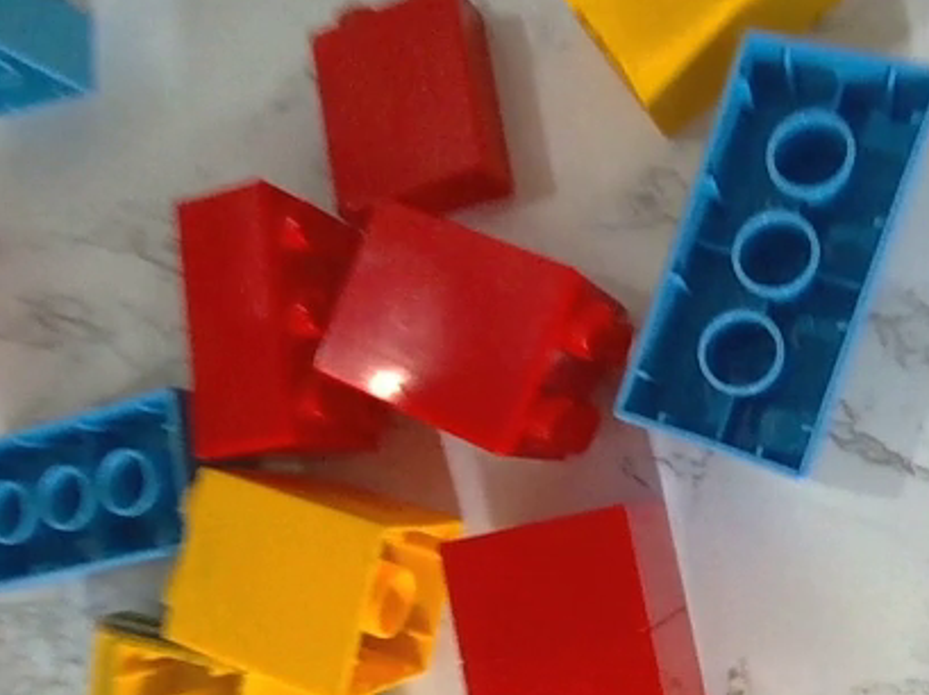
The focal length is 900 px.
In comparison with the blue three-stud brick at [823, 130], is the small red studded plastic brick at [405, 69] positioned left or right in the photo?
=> left
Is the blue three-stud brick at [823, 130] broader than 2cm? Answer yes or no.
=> yes
